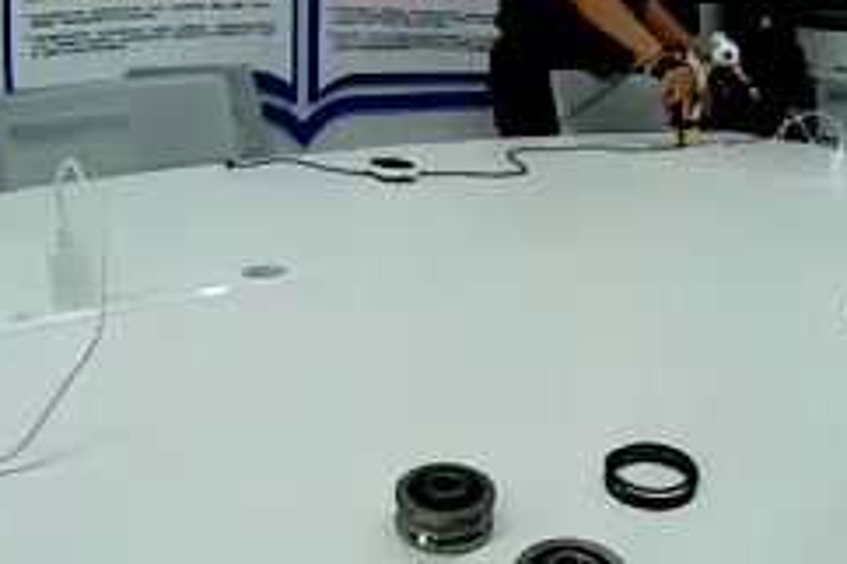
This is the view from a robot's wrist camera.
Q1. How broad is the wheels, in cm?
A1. The wheels: about 3.9 cm.

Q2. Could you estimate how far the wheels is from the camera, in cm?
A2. I'd say 28.3 cm.

